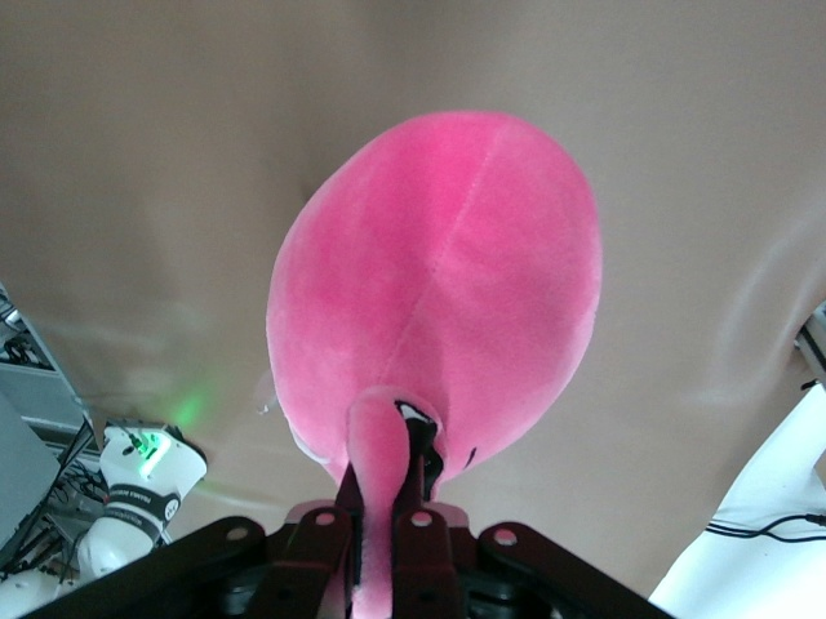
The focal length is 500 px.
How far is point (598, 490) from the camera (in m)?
0.856
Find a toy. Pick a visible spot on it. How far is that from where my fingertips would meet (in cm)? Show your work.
Where the fingertips would meet: pixel (385, 503), depth ≈ 16.4 cm
Toy: pixel (439, 297), depth ≈ 17.2 cm
Ahead = object depth - fingertip depth = 17.2 - 16.4 = 0.8 cm
Right of the fingertips ≈ 1.8 cm
Down from the fingertips ≈ -6.8 cm
Total distance = sqrt(ahead^2 + right^2 + down^2) = sqrt(0.8^2 + 1.8^2 + (-6.8)^2) = 7.1 cm
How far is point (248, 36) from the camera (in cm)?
48.6
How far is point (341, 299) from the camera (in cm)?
17.5
